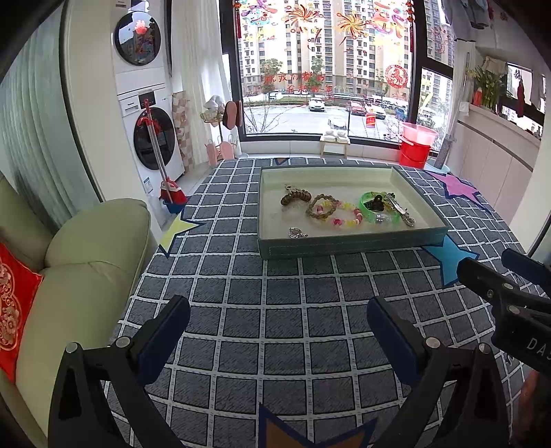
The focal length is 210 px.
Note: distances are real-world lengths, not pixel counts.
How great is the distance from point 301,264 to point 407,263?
5.74 inches

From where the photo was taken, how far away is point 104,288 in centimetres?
33.6

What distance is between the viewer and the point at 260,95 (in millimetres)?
1719

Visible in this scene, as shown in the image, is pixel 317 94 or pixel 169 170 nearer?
pixel 169 170

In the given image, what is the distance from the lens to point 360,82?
1.49 meters

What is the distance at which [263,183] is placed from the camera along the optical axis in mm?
400

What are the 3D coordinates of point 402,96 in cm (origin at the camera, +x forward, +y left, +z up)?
(147.6, -121.6, 136.0)

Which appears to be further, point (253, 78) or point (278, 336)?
point (253, 78)

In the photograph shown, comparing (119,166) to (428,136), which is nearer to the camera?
(119,166)

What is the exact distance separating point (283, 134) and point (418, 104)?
1431 mm

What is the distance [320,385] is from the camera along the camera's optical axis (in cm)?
15.1

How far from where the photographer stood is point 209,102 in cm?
145.4

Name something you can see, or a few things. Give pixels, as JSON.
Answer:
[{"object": "pale green sofa", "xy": [86, 248]}]

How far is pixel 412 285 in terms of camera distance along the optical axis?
221mm

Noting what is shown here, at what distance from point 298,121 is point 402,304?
80.63 inches

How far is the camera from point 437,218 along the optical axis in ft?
0.91

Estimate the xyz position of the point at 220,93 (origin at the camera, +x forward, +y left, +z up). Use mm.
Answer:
(1559, 520, 1288)

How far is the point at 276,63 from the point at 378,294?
2079 mm
